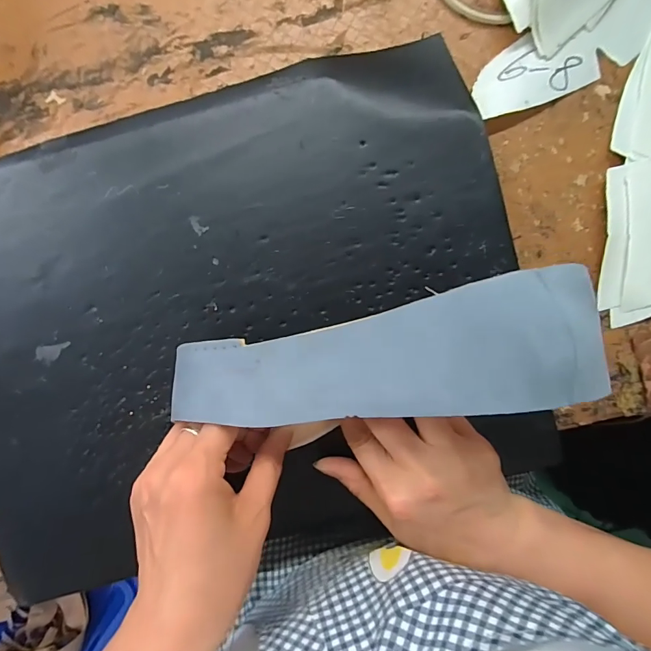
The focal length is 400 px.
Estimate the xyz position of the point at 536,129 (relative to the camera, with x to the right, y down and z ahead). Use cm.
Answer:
(15.4, -14.1, 31.1)

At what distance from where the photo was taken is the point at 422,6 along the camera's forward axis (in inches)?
12.11

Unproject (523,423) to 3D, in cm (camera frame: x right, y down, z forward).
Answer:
(14.8, 7.6, 30.5)

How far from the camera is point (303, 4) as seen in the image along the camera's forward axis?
305 millimetres

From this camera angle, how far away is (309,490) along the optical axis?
372mm

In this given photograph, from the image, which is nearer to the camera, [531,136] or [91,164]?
[91,164]

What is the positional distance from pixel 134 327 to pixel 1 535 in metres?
0.185

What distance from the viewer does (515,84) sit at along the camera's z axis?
0.993ft

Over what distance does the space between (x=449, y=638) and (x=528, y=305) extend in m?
0.151

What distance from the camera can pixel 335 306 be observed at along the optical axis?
11.21 inches

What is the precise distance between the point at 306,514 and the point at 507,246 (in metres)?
0.282

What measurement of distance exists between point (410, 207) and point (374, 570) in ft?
0.774

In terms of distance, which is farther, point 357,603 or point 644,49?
point 644,49

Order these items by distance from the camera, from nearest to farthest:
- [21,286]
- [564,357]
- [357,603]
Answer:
[564,357], [357,603], [21,286]

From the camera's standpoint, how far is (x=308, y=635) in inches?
7.90

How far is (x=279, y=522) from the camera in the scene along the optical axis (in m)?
0.363

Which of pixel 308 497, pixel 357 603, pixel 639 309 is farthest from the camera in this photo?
pixel 308 497

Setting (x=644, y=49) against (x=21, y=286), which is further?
(x=644, y=49)

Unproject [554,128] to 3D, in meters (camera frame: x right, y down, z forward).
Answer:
(0.166, -0.141, 0.311)

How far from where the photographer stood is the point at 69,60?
0.977 feet

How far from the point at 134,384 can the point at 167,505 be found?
0.109 meters

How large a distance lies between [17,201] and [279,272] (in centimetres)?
19.0

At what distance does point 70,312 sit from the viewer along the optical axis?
0.910ft
